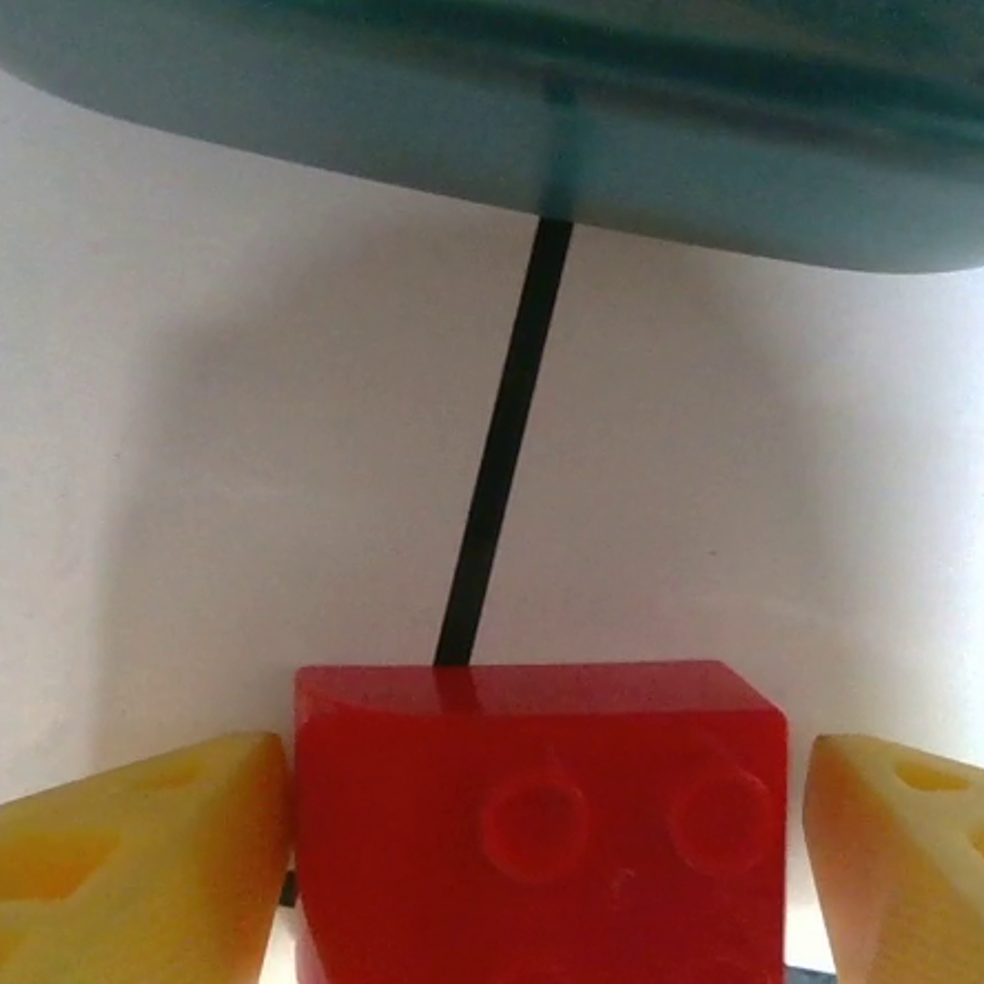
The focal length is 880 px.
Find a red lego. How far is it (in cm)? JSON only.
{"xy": [510, 823], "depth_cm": 7.4}
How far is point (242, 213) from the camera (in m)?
0.094
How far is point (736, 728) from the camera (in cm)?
7.8
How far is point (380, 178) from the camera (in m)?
0.093
